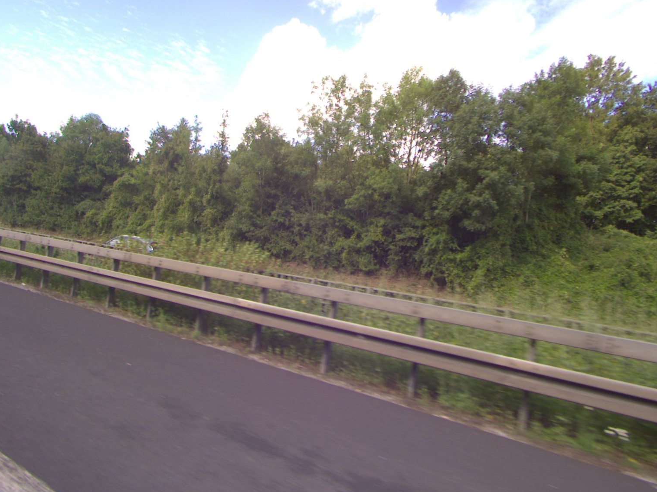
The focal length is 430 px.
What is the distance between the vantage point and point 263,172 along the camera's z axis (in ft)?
113

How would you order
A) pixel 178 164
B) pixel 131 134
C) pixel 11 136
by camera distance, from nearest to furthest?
1. pixel 178 164
2. pixel 131 134
3. pixel 11 136

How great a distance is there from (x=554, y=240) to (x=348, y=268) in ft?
42.3

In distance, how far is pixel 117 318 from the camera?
25.4 ft

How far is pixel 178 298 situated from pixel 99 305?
284 centimetres

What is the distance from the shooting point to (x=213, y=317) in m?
8.34

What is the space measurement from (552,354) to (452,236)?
19582 mm

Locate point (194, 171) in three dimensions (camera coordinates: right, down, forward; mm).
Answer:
(-12262, -6581, 38942)

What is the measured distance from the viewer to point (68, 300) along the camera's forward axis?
8726 millimetres

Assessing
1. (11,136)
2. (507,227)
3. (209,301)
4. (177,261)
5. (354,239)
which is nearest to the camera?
(209,301)

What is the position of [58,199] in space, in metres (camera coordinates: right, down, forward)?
(-29.35, -4.89, 45.54)

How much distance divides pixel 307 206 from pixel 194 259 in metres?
22.0

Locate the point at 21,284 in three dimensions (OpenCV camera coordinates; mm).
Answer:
(-7528, 905, 10193)

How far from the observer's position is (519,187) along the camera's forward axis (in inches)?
876

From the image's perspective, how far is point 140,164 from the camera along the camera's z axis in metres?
40.4

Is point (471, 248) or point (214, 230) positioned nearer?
point (471, 248)

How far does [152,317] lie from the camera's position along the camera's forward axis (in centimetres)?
826

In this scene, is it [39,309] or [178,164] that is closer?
[39,309]

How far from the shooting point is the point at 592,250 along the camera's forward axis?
27334 millimetres

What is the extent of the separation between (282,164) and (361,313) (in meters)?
27.3

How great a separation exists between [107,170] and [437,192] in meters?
33.9

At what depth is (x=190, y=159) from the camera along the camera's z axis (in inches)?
1589
